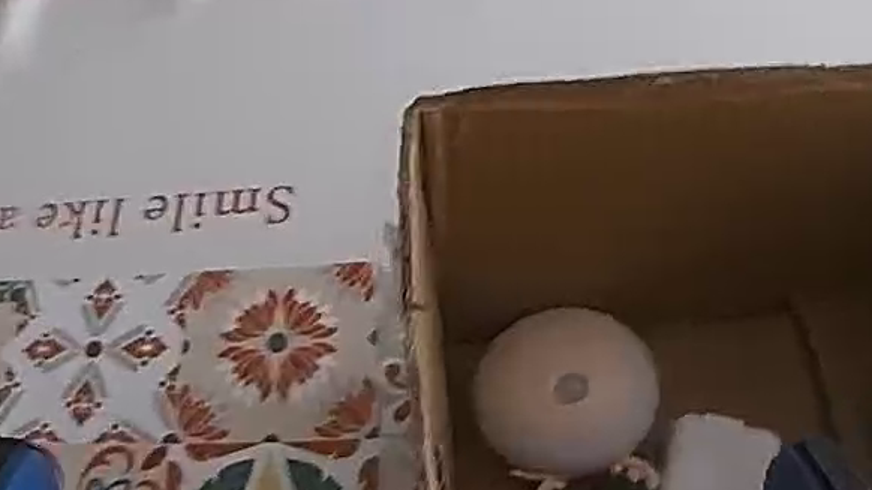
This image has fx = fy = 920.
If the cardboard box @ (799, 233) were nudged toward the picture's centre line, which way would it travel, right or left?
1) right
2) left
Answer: 2
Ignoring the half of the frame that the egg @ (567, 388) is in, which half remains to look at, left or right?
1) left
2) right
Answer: 1
